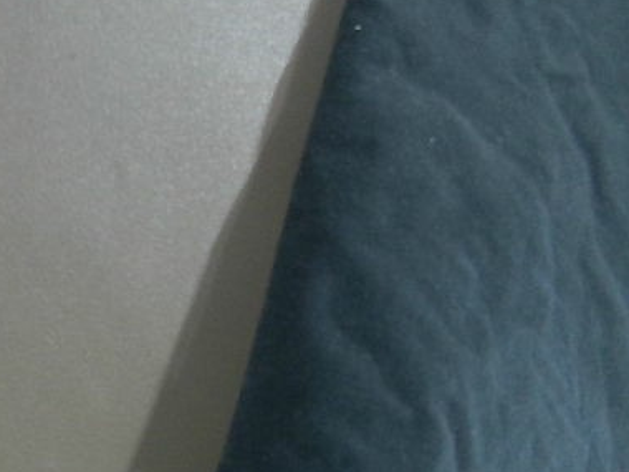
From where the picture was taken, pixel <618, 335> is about 22.2 centimeters away.
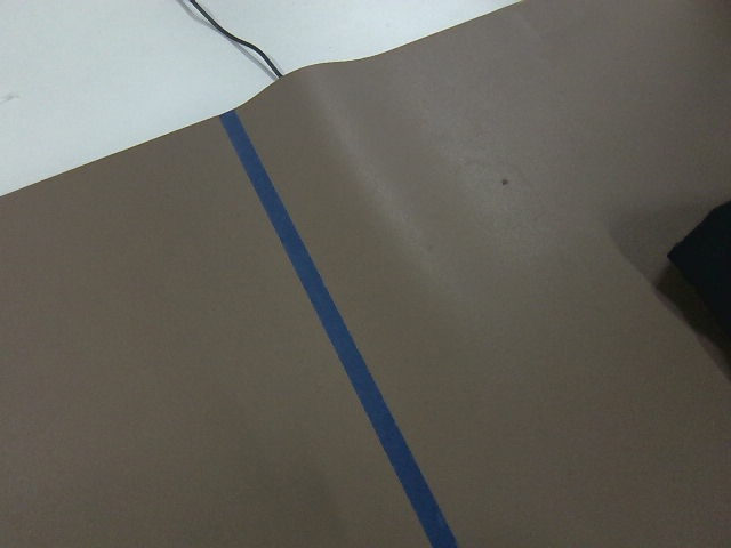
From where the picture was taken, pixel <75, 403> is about 24.8 centimeters away.
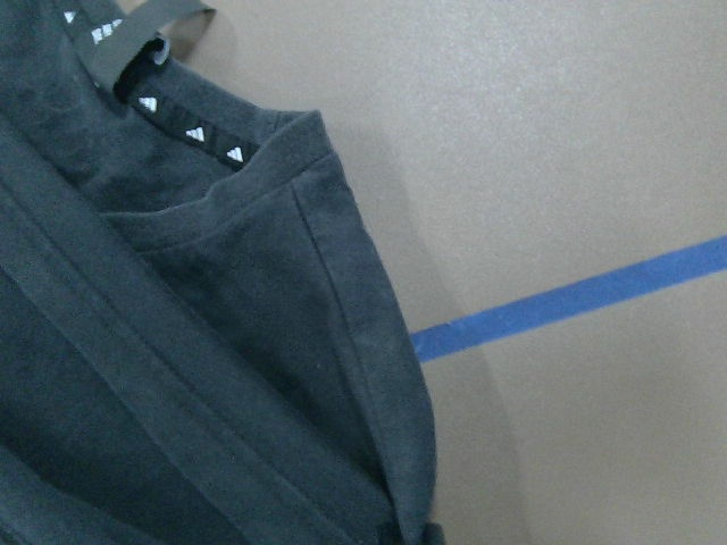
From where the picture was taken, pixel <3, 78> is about 20.4 centimeters away.
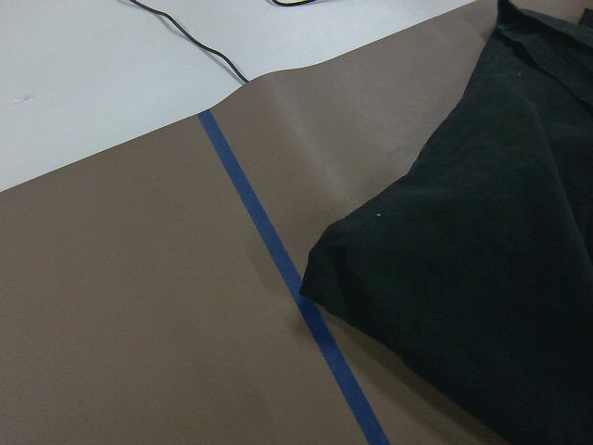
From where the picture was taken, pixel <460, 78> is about 33.2 centimeters away.
